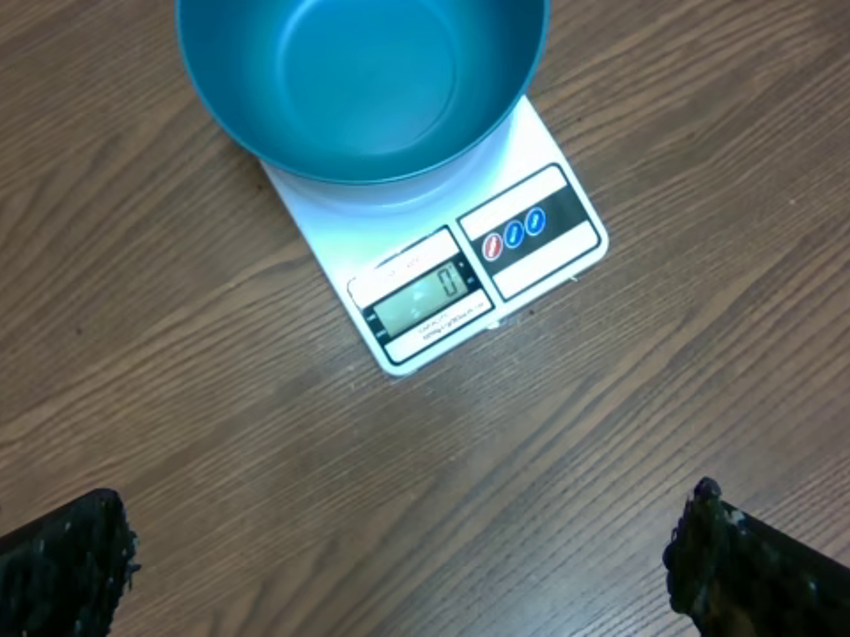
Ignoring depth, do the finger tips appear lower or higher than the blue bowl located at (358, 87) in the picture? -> lower
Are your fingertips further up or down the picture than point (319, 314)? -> down
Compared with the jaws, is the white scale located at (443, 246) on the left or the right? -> right
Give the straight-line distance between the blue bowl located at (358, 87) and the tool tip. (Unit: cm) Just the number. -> 28.0
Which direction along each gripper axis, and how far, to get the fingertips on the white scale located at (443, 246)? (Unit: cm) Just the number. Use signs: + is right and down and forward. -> [1.8, 3.5, 24.3]
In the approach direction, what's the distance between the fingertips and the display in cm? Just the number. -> 23.3
